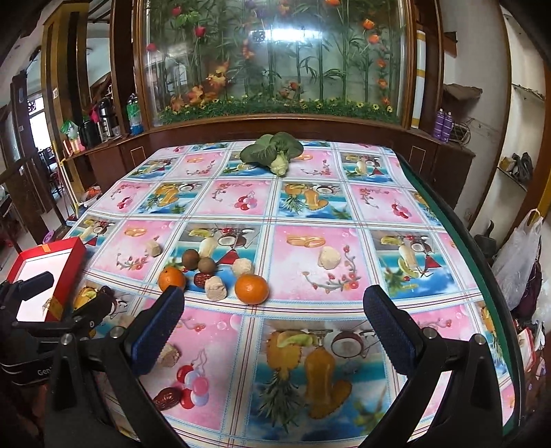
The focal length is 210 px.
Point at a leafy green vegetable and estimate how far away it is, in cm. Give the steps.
Pixel: (271, 151)
Opposite edges: (260, 166), (287, 132)
Size in pixels = sqrt((287 - 260)**2 + (166 - 132)**2) = 43 px
Real size ~ 9.6 cm
Distance from the camera = focal length * real size / size in pixels = 210 * 9.6 / 43 = 46.9 cm
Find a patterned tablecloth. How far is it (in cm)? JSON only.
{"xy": [309, 200], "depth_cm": 37.7}
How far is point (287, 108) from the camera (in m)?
1.175
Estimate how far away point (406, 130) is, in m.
1.072
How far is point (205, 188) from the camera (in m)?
0.423
